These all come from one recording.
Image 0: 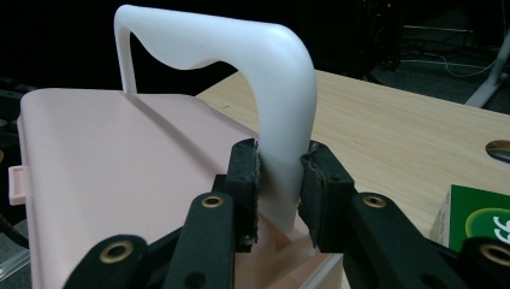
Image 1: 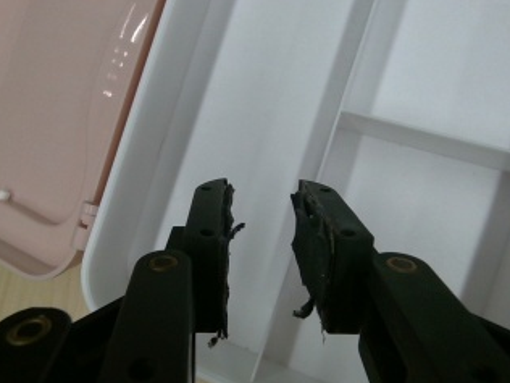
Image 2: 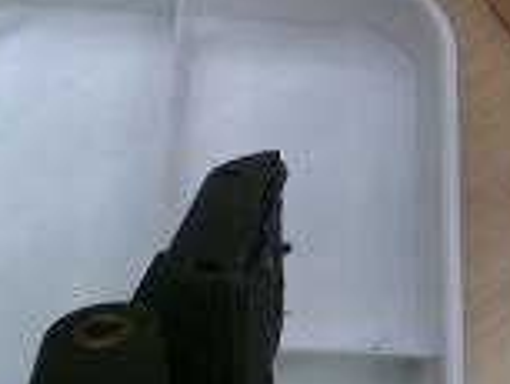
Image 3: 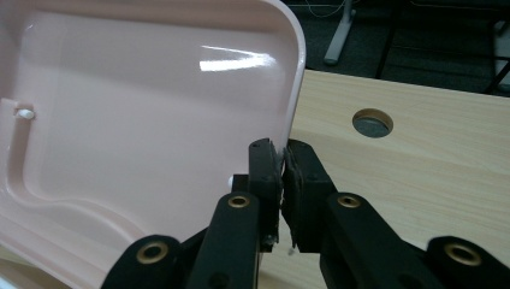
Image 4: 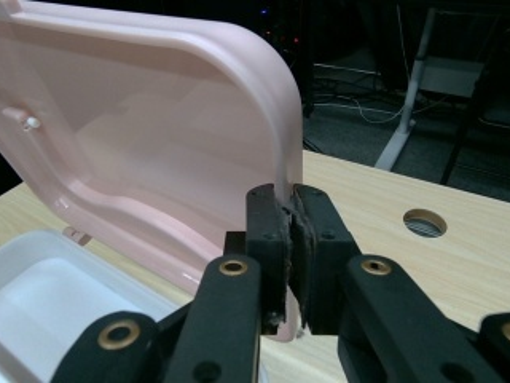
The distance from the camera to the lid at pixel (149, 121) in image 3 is 17.2 cm.
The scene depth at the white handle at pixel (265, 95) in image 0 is 8.5 cm.
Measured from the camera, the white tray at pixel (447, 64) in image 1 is 15.3 cm away.
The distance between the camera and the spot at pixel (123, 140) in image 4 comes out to 19.2 cm.
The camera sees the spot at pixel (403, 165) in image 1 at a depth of 15.1 cm.
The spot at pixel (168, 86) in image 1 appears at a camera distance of 15.4 cm.
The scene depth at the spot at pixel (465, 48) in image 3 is 129.1 cm.
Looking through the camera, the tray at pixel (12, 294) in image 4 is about 25.1 cm away.
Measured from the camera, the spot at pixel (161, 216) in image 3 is 16.8 cm away.
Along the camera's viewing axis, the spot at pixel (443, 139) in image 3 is 30.6 cm out.
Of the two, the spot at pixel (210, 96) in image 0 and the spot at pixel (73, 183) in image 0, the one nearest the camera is the spot at pixel (73, 183) in image 0.
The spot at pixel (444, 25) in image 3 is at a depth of 141.5 cm.
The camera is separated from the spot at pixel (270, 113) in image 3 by 13.6 cm.
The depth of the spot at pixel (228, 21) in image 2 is 23.6 cm.
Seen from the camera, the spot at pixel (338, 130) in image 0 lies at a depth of 42.9 cm.
